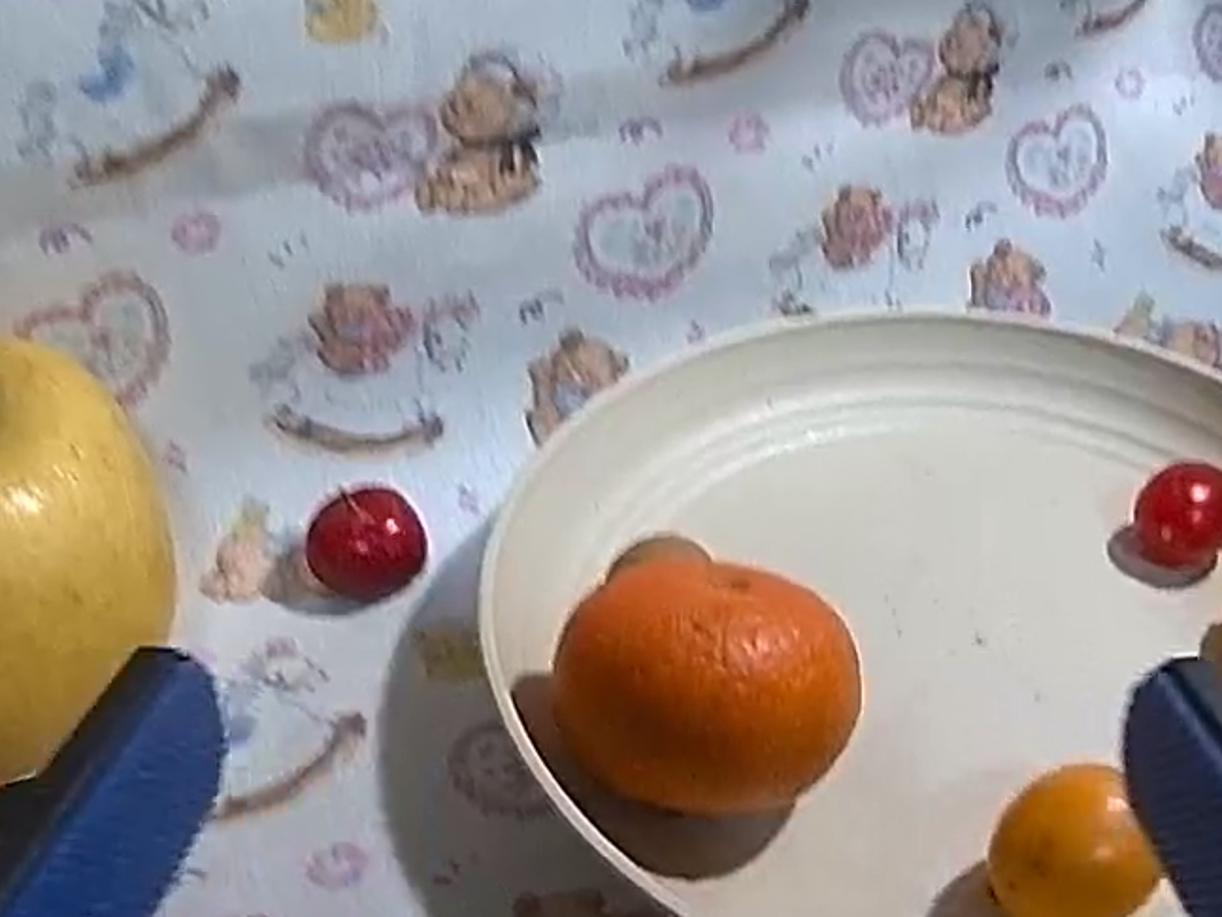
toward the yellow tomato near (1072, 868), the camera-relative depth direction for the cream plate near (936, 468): closer
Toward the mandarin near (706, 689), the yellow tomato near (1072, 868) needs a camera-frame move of 5.4 cm to the left, 2.6 cm up and 1.6 cm forward.
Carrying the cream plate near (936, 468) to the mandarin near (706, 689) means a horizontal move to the left in the frame.
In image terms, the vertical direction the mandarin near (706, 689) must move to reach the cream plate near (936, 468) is up.
